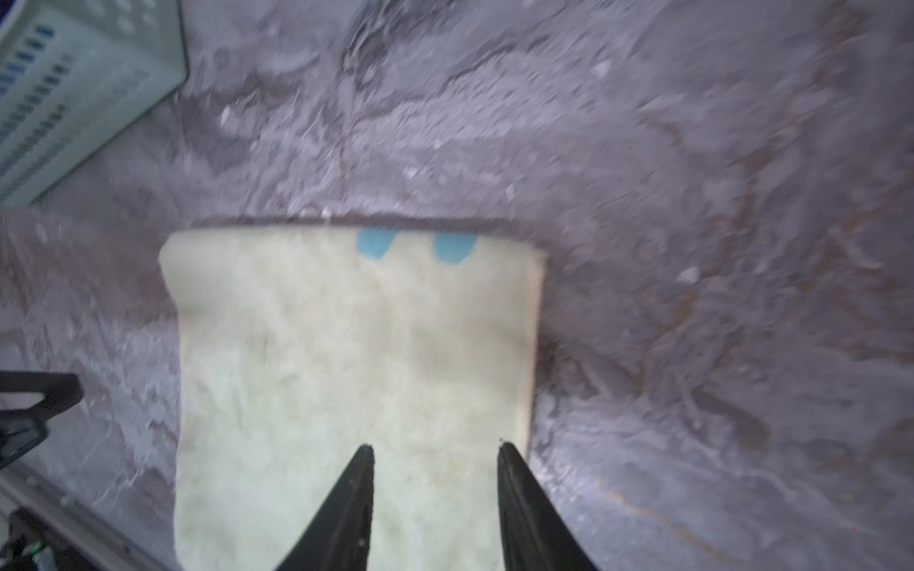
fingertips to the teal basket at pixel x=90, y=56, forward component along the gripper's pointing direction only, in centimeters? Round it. 18 centimeters
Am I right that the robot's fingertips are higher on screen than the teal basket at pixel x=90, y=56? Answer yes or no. no
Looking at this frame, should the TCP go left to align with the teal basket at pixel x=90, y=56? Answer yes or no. yes
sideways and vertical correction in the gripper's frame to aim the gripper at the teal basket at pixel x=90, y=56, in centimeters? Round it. 22 centimeters to the left, 12 centimeters up
